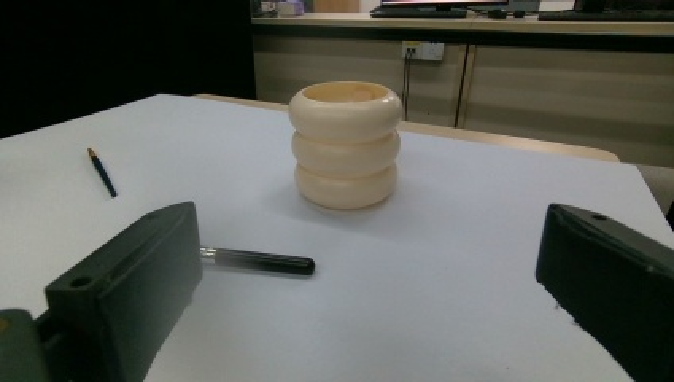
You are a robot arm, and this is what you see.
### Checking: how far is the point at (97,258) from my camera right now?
0.061 meters

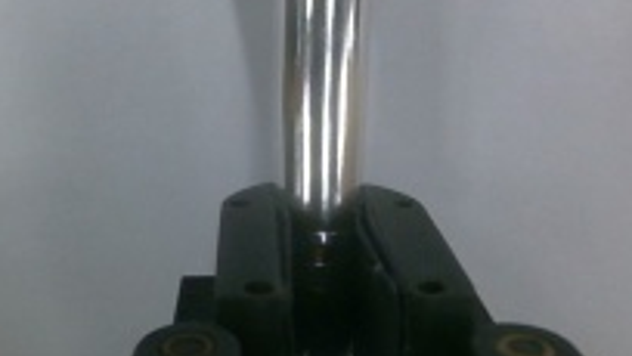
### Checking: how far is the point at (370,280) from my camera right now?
0.082 meters

